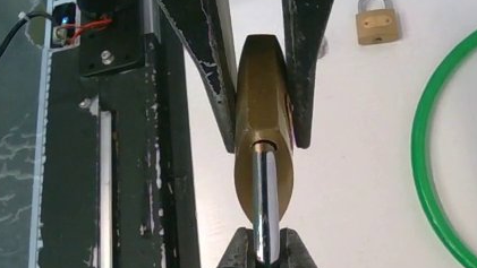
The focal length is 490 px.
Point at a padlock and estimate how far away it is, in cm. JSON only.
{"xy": [378, 27], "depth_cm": 45.4}
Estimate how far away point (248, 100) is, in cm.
13.5
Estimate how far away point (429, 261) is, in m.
0.376
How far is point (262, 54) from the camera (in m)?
0.144
